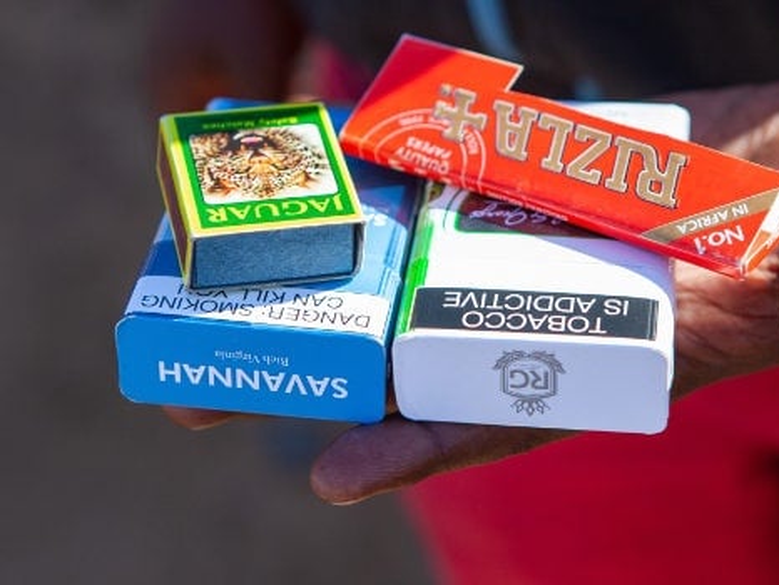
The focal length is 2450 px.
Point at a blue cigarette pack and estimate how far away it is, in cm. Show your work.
Position in the image: (273, 325)
Opposite edges: (119, 381), (400, 278)
Apparent span = √((400 − 119)² + (381 − 278)²) = 299 px
Real span ≈ 5.6 cm
Depth = focal length × real span ÷ apparent span = 2450 × 5.6 ÷ 299 = 45.9 cm
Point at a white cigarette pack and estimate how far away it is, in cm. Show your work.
Position in the image: (534, 313)
Opposite edges: (393, 350), (671, 279)
Apparent span = √((671 − 393)² + (350 − 279)²) = 287 px
Real span ≈ 5.4 cm
Depth = focal length × real span ÷ apparent span = 2450 × 5.4 ÷ 287 = 46.1 cm
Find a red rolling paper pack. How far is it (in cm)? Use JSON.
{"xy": [567, 159], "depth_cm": 48.8}
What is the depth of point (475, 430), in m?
0.470
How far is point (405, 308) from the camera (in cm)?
46.2
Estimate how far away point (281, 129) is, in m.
0.498
